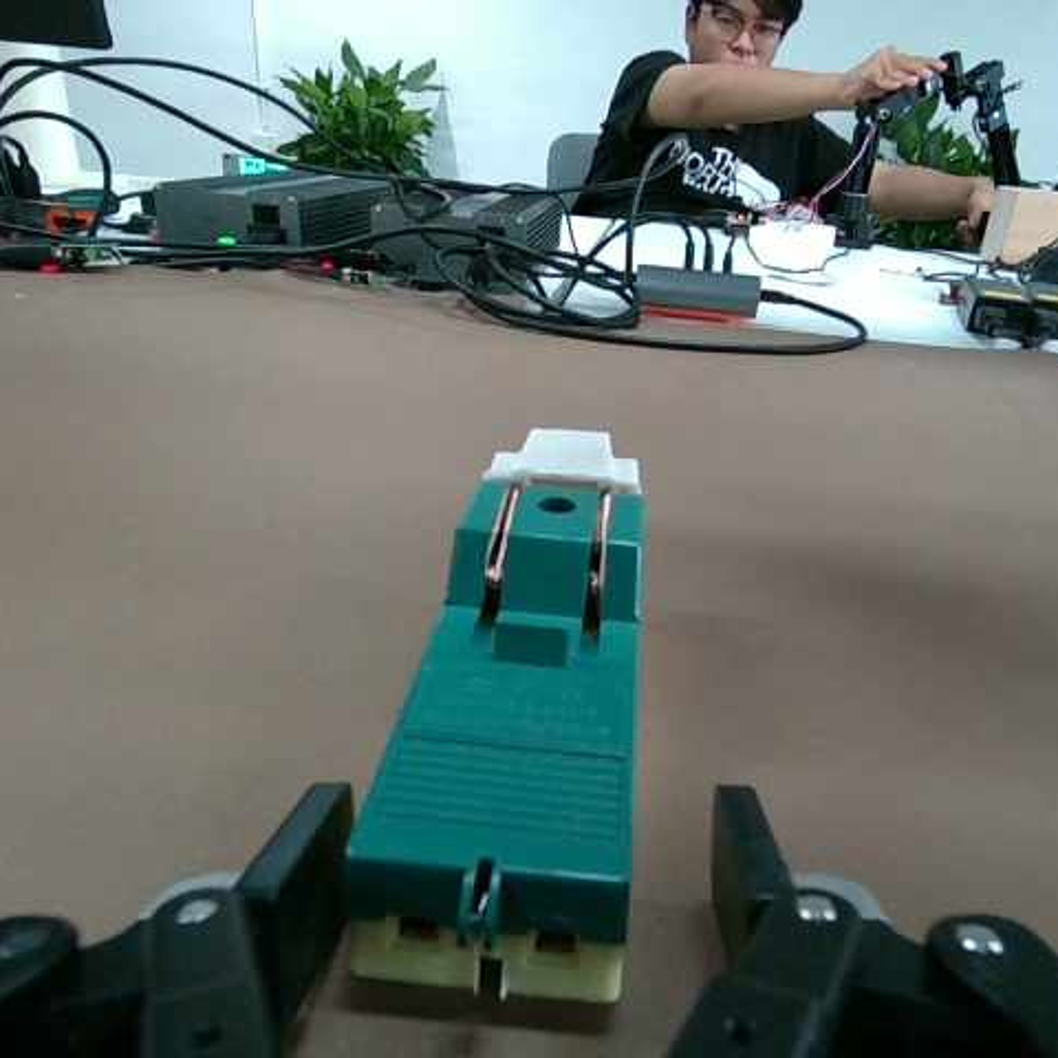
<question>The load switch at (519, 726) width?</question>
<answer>4.2 centimeters</answer>
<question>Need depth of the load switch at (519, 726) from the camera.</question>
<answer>15.2 centimeters</answer>
